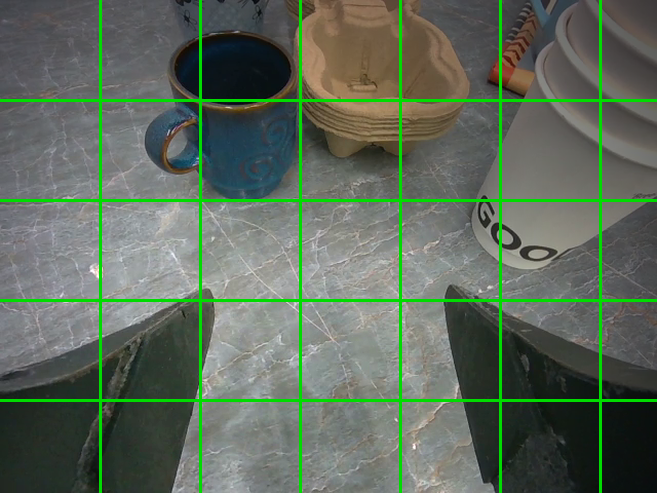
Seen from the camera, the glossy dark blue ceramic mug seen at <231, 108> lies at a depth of 18.6 cm.
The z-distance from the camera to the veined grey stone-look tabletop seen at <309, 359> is 21.1 cm.
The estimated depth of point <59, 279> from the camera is 21.9 cm.
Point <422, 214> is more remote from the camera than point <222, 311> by 4.8 cm.
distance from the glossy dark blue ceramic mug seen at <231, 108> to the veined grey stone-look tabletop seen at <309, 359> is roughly 13.0 cm
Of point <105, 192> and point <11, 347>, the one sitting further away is point <105, 192>.
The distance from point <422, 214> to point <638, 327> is 14.6 cm.
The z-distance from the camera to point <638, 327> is 24.1 cm.
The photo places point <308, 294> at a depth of 23.0 cm.
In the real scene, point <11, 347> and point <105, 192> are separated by 10.1 cm, point to point.
